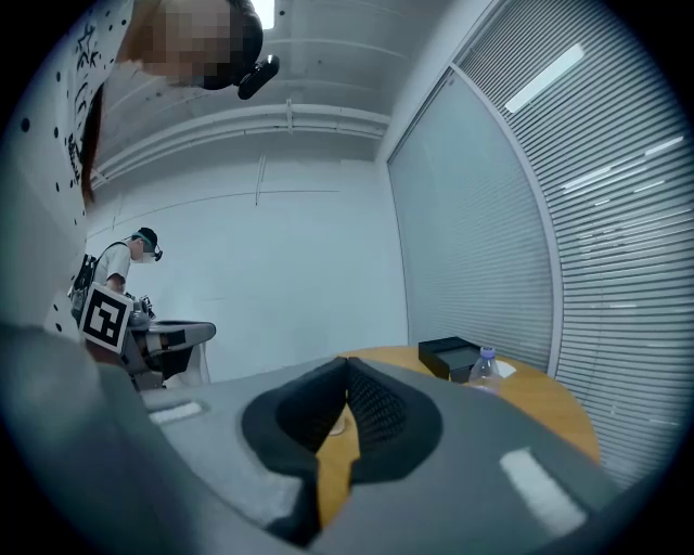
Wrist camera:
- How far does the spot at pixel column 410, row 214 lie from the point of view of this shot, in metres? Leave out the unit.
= 1.273
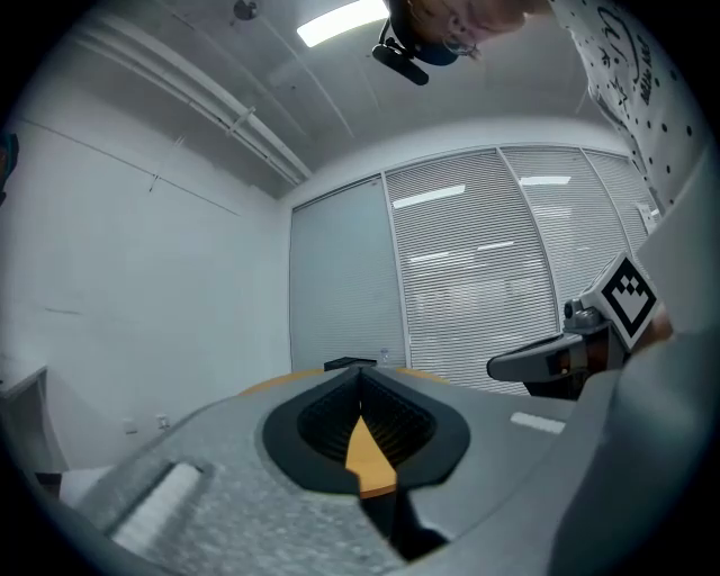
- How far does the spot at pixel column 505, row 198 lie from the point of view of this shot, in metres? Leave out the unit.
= 1.008
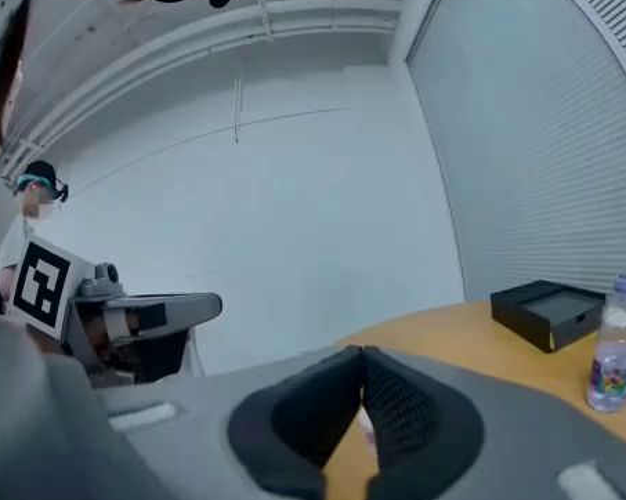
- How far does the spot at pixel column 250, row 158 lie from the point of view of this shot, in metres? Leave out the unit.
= 1.539
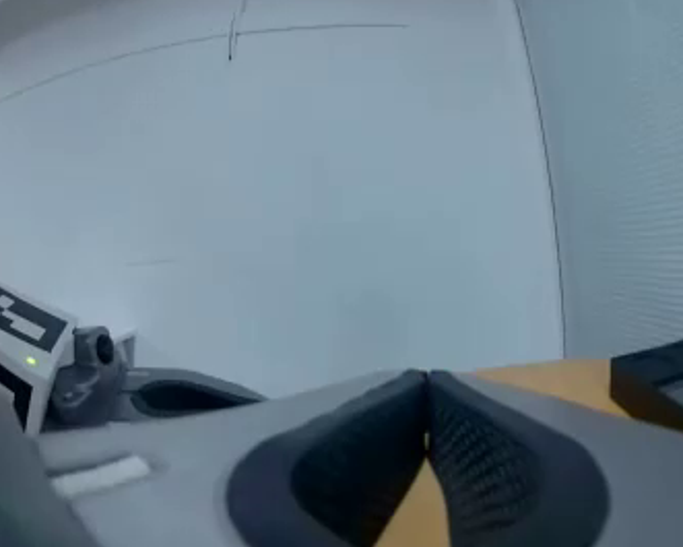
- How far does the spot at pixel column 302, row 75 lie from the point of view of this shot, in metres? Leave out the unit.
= 1.325
